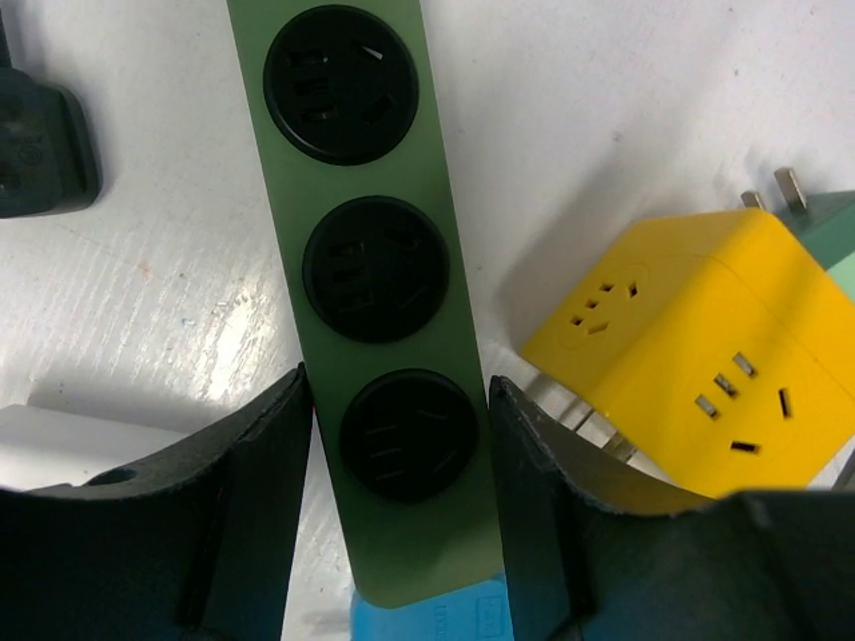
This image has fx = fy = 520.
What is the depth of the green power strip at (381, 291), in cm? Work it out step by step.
Actual size ≈ 4.4 cm
Edge pixels: (293, 307), (464, 277)
Size in the image = √((464 − 293)² + (307 − 277)²) = 174 px
Depth = focal length × actual size ÷ size in the image = 520 × 4.4 ÷ 174 = 13.1 cm
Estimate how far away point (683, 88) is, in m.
0.166
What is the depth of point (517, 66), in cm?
15.9
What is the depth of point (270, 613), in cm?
10.8
